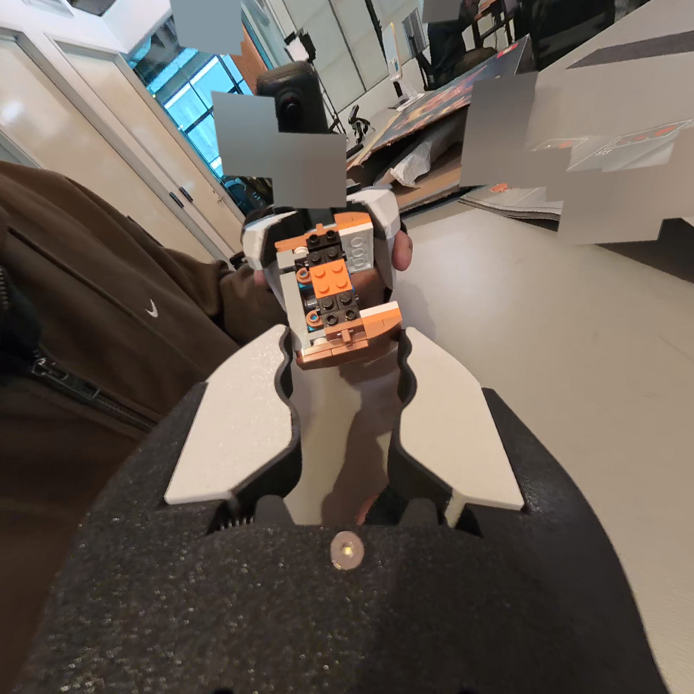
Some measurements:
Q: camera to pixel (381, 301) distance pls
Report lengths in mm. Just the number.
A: 194
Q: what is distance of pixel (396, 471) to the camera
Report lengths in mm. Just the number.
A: 76
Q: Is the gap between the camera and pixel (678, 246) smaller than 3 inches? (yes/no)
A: No
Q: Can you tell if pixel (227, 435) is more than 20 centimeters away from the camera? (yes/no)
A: No
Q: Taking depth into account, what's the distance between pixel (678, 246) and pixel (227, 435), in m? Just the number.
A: 0.274
